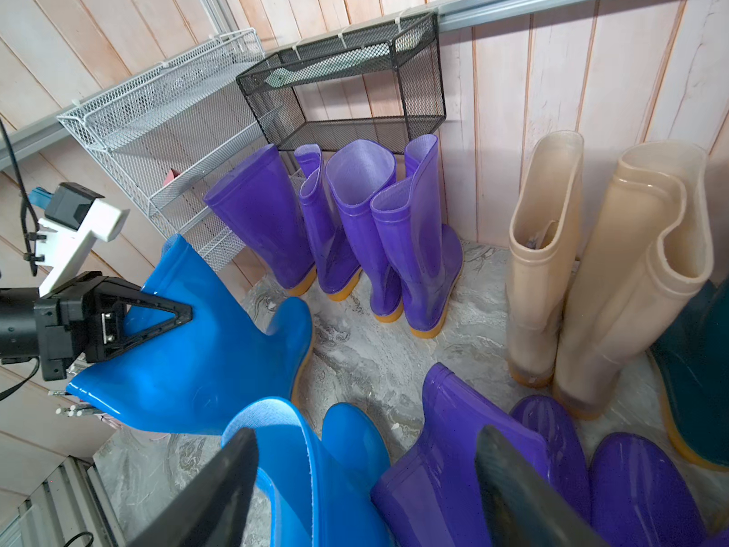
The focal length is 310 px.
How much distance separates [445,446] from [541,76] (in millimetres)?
470

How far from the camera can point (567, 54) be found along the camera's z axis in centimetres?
39.4

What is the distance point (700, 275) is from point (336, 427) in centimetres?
39.3

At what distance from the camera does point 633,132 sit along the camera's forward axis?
40.3 centimetres

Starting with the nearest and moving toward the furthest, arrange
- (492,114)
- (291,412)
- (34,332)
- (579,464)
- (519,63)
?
(291,412), (34,332), (579,464), (519,63), (492,114)

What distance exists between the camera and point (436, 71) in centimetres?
50.2

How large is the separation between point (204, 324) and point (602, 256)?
42.1 cm

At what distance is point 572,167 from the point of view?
27.6cm

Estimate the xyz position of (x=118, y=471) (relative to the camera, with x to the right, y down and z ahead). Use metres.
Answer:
(-0.440, 0.330, 0.555)

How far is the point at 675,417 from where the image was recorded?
33.1 centimetres

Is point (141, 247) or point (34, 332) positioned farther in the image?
point (141, 247)

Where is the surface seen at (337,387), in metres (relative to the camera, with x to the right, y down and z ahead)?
(-0.047, 0.181, 0.526)

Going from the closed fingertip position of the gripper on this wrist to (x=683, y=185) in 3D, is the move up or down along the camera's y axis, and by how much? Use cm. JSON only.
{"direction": "up", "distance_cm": 11.4}

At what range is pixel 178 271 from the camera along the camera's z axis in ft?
1.038

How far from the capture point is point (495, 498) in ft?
0.247

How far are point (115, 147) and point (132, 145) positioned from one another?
0.052 meters

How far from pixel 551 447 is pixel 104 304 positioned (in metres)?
0.463

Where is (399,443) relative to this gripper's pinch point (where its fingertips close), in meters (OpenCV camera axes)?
(0.047, 0.174, 0.338)

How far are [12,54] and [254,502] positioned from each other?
703 millimetres

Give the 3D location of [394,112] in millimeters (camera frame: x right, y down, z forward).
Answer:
(59, -297, 601)

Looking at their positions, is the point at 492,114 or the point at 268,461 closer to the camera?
the point at 268,461

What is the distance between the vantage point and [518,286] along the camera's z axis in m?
0.269

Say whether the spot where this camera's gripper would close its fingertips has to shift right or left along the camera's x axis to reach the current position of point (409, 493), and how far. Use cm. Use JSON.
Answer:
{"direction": "right", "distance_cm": 4.3}

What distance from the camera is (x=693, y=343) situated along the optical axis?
32.7 centimetres

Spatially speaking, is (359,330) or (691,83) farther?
(359,330)

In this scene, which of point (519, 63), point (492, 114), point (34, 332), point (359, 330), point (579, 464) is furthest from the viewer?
point (359, 330)

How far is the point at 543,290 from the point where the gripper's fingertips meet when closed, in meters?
0.236
